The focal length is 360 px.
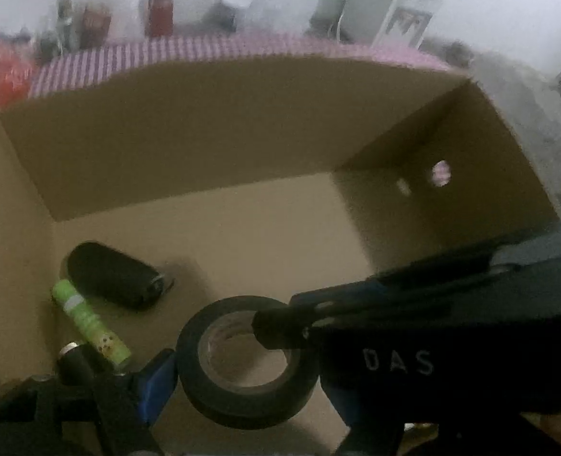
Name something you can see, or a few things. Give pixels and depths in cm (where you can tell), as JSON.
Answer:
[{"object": "open cardboard box", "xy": [6, 213], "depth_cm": 13.8}, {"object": "small black bottle", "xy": [72, 361], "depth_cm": 15.8}, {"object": "black tape roll", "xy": [246, 363]}, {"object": "pink checked cloth", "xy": [198, 49]}, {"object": "green tube", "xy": [92, 323], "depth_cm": 17.4}, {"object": "black cylinder", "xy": [117, 275], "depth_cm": 19.3}]

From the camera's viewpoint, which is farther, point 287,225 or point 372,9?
point 372,9

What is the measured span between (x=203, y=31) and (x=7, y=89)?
2.945 ft

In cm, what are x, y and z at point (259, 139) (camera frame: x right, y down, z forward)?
(-1.3, -5.9, 23.1)

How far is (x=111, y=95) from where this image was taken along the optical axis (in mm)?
159

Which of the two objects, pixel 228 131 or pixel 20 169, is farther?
pixel 228 131

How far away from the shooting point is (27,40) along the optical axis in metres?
0.831

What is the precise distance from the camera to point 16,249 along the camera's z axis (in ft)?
0.469

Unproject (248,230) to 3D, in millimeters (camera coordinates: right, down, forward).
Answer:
(-22, 2, 247)

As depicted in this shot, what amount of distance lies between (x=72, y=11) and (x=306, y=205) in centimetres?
124.8

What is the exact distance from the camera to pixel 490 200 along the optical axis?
233mm

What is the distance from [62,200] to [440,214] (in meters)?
0.288

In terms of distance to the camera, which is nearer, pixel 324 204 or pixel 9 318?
pixel 9 318

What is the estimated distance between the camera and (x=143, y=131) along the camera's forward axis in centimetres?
18.8

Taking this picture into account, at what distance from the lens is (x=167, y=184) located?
0.770 feet

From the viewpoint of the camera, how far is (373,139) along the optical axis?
0.268m

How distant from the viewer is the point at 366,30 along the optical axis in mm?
1305

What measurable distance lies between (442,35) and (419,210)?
5.794 ft
